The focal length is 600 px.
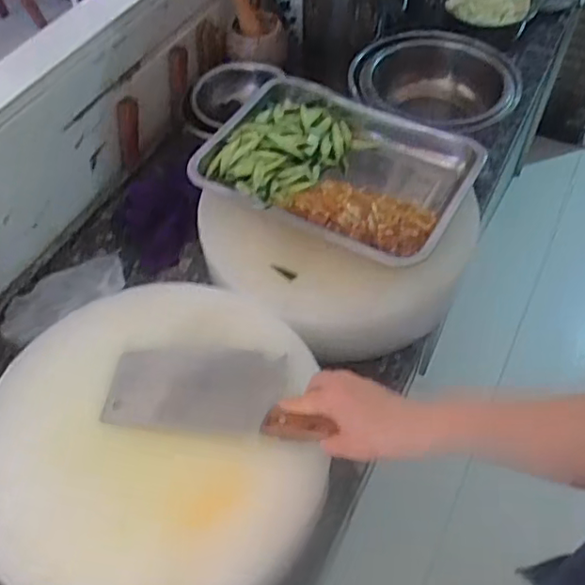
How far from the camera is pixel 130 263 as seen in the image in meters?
0.88

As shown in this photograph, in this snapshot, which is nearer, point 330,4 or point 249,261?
point 249,261

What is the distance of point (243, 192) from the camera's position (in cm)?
78.3

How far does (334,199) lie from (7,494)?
0.48m

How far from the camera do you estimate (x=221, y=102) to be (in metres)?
1.05

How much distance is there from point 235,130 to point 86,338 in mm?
364

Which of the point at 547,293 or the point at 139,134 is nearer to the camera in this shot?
the point at 139,134

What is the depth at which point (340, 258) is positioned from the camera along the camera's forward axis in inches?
28.24

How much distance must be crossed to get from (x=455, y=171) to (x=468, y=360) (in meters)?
1.50

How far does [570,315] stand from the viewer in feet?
7.18

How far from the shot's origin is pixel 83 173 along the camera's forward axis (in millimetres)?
912

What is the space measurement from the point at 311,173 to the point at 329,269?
0.565 ft

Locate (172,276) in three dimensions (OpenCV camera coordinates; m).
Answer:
(-0.175, -0.024, 0.873)

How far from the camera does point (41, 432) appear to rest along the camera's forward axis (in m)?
0.63

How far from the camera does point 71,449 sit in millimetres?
631

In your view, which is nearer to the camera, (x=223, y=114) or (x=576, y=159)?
(x=223, y=114)

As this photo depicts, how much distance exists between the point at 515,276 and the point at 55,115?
1.77 metres

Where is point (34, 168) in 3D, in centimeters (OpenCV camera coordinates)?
(-36.6, -17.5, 85.0)

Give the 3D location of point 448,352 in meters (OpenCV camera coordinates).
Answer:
(0.568, 0.218, 2.178)

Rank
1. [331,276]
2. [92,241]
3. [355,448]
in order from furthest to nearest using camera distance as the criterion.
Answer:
[92,241], [331,276], [355,448]

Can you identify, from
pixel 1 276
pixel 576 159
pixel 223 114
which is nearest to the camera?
pixel 1 276

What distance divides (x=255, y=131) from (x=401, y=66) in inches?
14.31

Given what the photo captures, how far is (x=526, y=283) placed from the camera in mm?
2167
